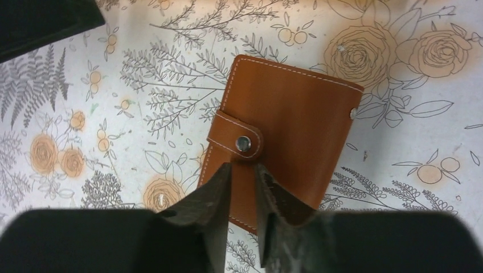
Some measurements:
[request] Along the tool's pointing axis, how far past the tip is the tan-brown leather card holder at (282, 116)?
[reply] 0.021 m
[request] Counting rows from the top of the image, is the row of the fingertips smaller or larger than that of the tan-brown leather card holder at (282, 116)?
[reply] larger
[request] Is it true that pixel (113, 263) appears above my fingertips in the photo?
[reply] no
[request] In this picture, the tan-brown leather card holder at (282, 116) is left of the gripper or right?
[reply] right
